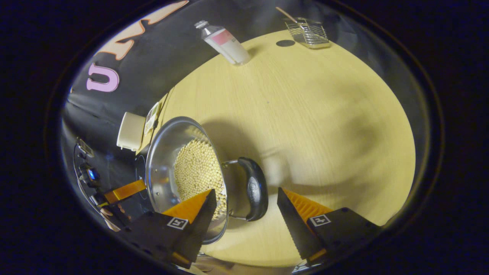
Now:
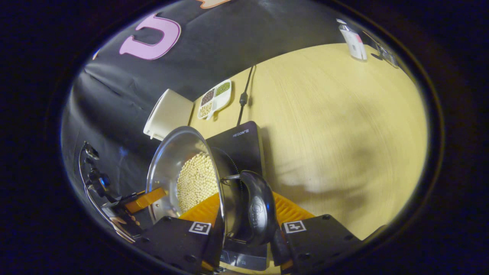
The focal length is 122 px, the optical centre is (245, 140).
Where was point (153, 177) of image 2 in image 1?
[151, 166]
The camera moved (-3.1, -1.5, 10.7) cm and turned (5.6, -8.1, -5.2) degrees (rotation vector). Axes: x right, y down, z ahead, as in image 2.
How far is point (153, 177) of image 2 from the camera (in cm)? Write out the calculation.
Same point in image 1: (151, 166)
Lens distortion: too large to triangulate
Depth: about 24.5 cm
